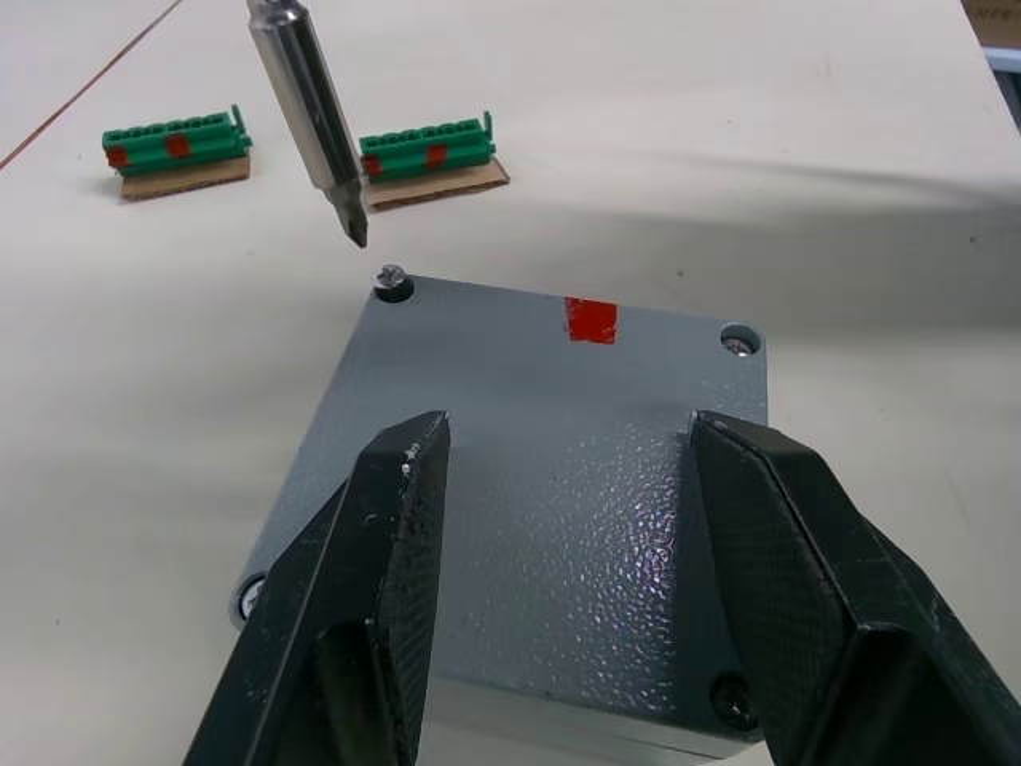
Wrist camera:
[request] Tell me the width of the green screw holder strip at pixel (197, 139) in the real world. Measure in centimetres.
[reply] 1.6 centimetres
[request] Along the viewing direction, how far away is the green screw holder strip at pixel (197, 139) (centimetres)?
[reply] 22.7 centimetres
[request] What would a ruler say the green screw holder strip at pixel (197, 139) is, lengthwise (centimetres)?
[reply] 4.8 centimetres
